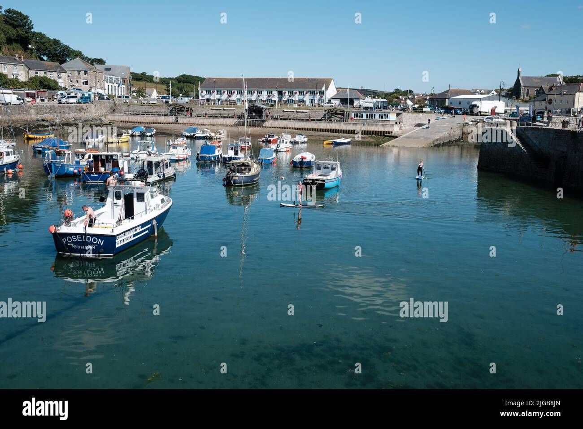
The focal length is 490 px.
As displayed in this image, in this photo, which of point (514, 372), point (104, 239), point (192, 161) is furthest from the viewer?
point (192, 161)

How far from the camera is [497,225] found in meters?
35.5

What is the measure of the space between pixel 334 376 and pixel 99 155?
4124cm

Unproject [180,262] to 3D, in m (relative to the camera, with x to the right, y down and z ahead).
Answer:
(-6.04, 2.59, 26.28)

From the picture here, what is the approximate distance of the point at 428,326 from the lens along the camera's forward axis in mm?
19469

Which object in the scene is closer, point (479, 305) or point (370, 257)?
point (479, 305)

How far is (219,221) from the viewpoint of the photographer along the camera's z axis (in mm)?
35562

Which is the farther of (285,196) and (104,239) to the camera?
(285,196)

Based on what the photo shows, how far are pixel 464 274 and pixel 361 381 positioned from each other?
38.7ft

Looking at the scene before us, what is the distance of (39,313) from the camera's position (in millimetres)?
19875

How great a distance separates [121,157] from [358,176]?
88.7 feet

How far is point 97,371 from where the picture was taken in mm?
15859

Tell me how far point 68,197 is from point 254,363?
32.4 meters

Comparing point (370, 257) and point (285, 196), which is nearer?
point (370, 257)

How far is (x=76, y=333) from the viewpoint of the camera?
1838cm

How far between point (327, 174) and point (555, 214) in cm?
2069

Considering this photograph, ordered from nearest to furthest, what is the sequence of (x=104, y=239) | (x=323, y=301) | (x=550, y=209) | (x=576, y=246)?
1. (x=323, y=301)
2. (x=104, y=239)
3. (x=576, y=246)
4. (x=550, y=209)

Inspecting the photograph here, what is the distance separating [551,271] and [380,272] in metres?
9.43

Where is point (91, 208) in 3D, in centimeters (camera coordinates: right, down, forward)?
(-1090, -33, 2641)

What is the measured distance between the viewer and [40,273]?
2406cm

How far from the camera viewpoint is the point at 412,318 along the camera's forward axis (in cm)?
2019

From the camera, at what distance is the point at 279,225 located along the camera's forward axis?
3425 centimetres
